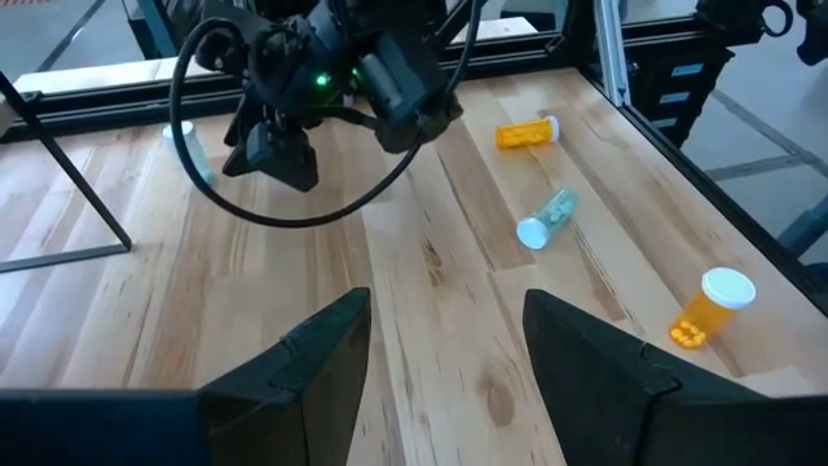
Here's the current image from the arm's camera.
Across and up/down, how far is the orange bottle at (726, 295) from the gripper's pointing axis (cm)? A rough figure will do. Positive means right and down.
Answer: [17, 6]
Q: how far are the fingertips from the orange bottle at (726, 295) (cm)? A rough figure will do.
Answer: 22
